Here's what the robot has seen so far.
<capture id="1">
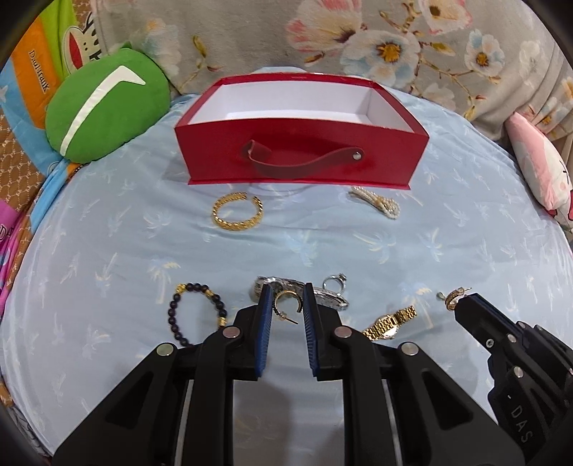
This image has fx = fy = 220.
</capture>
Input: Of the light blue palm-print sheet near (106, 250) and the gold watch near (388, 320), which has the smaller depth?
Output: The gold watch, by the look of it.
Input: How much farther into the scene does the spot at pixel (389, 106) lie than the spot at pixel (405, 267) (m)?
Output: Depth difference is 0.113m.
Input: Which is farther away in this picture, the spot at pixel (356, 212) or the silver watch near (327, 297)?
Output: The spot at pixel (356, 212), I'd say.
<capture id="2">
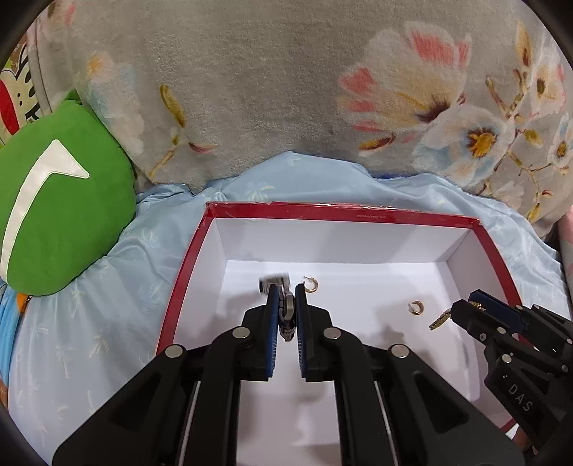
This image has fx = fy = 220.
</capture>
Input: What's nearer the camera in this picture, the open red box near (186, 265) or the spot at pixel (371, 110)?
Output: It looks like the open red box near (186, 265) is nearer.
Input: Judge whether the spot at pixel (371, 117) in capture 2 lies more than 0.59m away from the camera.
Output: nope
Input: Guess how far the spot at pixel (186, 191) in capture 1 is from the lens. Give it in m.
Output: 0.279m from the camera.
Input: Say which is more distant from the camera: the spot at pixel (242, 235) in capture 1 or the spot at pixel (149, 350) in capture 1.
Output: The spot at pixel (242, 235) in capture 1 lies farther out.
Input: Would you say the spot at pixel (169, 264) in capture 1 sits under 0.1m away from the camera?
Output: nope
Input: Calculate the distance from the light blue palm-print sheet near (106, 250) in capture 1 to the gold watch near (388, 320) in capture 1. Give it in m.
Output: About 0.335m.
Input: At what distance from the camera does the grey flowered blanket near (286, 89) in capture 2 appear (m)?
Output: Close to 0.228m.
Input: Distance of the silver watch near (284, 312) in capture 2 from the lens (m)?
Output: 0.109m.
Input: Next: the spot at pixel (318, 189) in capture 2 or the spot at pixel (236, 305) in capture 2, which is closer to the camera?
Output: The spot at pixel (236, 305) in capture 2 is in front.
